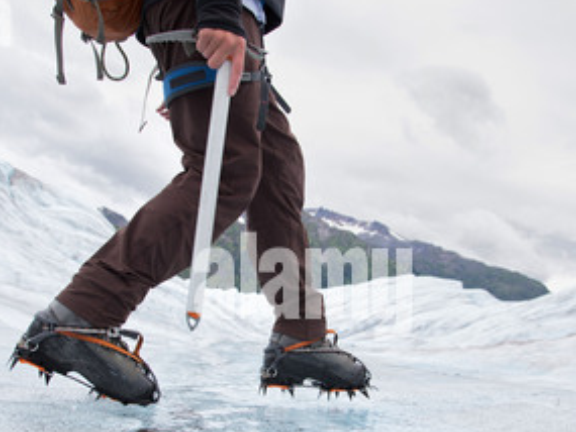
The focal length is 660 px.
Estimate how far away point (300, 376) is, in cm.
169.8
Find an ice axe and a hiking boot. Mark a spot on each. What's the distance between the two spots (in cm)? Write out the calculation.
Ice axe: pixel (209, 196), depth ≈ 131.1 cm
Hiking boot: pixel (87, 356), depth ≈ 134.2 cm
Difference in the image plane ≈ 40.7 cm
Depth difference = 134.2 - 131.1 = 3.1 cm
Total distance = √(difference in the image plane² + depth difference²) = √(40.7² + 3.1²) = 40.8 cm
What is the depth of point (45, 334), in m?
1.33
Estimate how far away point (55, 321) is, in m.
1.34
